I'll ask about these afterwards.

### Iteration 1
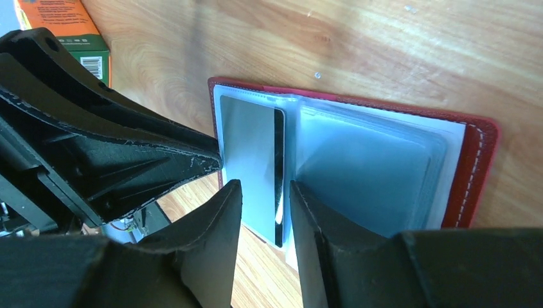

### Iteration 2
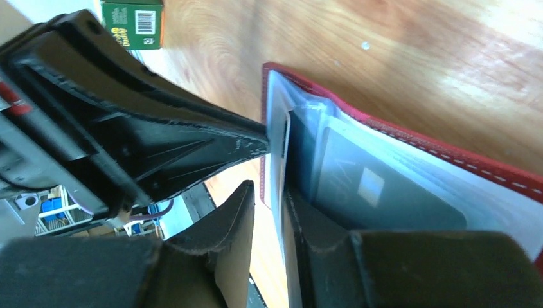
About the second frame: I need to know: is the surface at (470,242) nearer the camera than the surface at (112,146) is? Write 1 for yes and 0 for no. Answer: 1
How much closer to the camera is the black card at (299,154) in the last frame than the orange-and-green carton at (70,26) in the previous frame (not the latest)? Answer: 18.7 cm
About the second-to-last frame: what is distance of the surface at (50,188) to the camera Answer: 14.0 cm
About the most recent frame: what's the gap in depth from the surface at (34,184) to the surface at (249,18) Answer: 3.0 cm
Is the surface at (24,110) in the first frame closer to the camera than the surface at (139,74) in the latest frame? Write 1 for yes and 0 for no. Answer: 1
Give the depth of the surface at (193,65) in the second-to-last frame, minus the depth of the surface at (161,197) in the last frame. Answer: 3.8 cm
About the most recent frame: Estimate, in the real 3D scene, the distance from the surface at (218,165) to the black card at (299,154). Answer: 5.8 cm
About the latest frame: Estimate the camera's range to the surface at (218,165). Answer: 17.0 cm
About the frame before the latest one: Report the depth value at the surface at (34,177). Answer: 13.8 cm
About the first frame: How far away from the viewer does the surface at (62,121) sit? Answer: 12.5 cm
